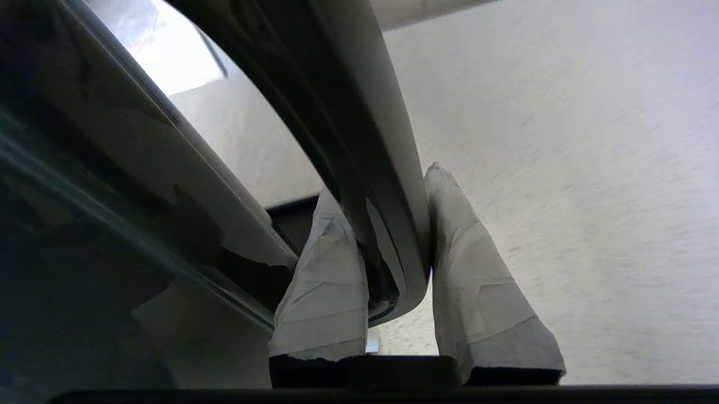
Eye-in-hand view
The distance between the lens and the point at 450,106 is 14in.
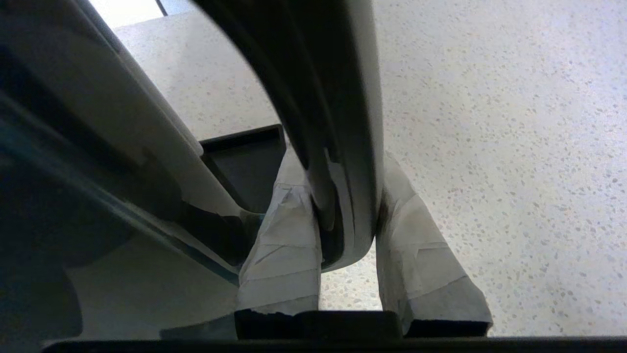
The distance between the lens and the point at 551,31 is 12in.
